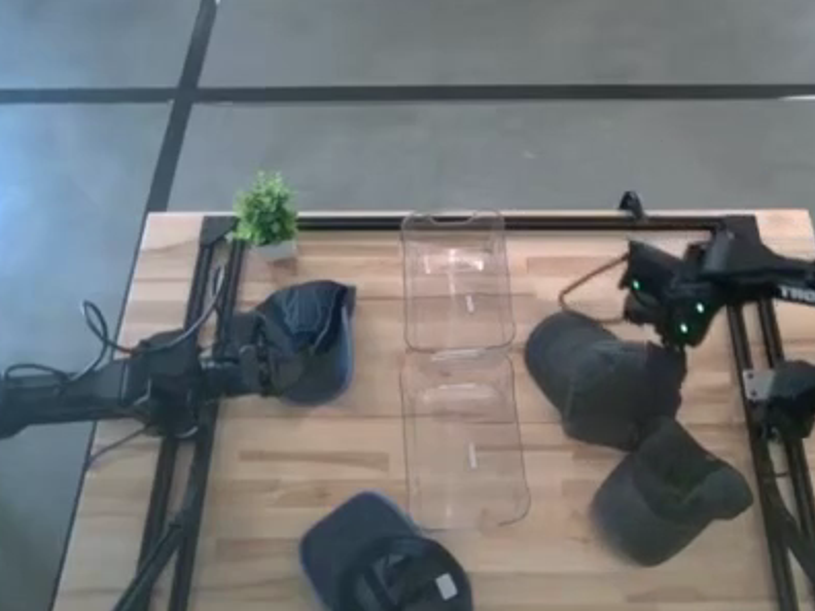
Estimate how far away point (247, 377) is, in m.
0.808
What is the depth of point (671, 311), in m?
0.866
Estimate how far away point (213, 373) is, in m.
0.866
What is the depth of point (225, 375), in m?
0.867
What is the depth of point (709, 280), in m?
0.755
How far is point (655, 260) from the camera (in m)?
0.813
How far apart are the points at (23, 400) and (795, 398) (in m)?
1.020
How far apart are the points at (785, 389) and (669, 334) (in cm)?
17.3
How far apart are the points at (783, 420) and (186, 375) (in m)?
0.801
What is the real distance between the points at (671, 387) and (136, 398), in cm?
70.1
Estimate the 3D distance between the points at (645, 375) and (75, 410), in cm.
78.7
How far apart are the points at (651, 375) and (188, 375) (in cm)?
59.7
